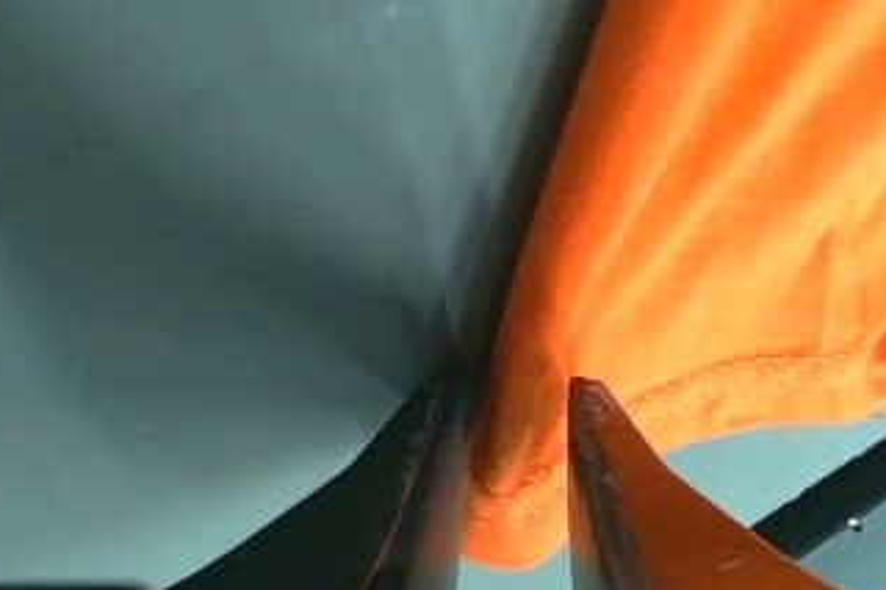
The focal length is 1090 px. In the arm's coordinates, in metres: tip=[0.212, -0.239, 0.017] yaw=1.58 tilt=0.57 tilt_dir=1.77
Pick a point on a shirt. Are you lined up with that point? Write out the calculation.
Shirt: pixel (851, 101)
Where the gripper would land: (511, 406)
Offset right in the image ≈ 0.057 m
Offset up in the image ≈ 0.027 m
Image right, in the arm's axes = (cos(yaw), sin(yaw)) = (cos(1.58), sin(1.58)) = (-0.009, 1.000)
Image up, in the arm's axes = (-sin(yaw), cos(yaw)) = (-1.000, -0.009)
Move = offset right · image right + offset up · image up = 0.057 · (-0.009, 1.000) + 0.027 · (-1.000, -0.009) = (-0.028, 0.057) m
Goal = tip + move = (0.212, -0.239) + (-0.028, 0.057) = (0.184, -0.182) m
Length of the move = √((-0.028)² + 0.057²) = 0.064 m
Lined up (within 0.02 m)? 0.064 ≥ 0.02, so no
